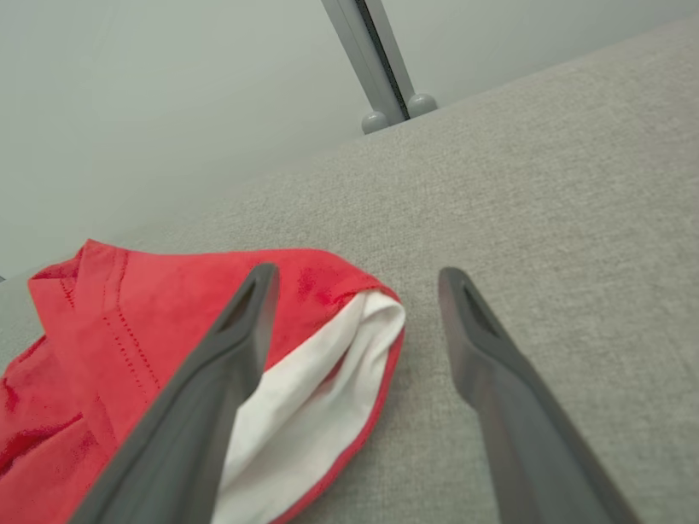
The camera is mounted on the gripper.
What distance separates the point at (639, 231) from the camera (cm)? 15.4cm
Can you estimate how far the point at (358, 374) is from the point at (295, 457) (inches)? 1.3in
